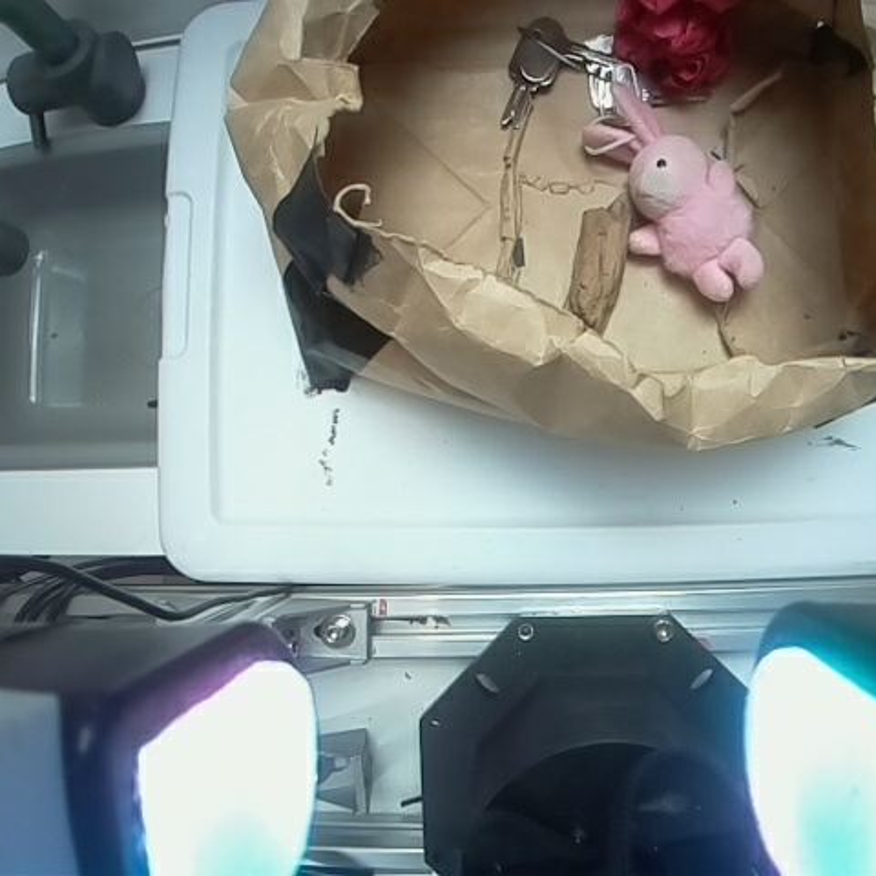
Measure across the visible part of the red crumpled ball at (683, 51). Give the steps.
Real size ~ 5.4 cm
Endpoints: (614, 51), (732, 51)
Apparent size = 732 - 614 = 118 px
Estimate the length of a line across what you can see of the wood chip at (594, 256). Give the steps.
Real size ~ 2.3 cm
Endpoints: (574, 253), (625, 263)
Apparent size = sqrt((625 - 574)**2 + (263 - 253)**2) = 52 px
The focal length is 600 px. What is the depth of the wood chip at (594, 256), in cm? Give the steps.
Depth = focal length * real size / apparent size = 600 * 2.3 / 52 = 26.5 cm
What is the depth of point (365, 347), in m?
0.261
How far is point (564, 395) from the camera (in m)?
0.188
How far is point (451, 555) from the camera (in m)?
0.277
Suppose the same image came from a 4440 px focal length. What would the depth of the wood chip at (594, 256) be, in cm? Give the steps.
Depth = focal length * real size / apparent size = 4440 * 2.3 / 52 = 196.4 cm
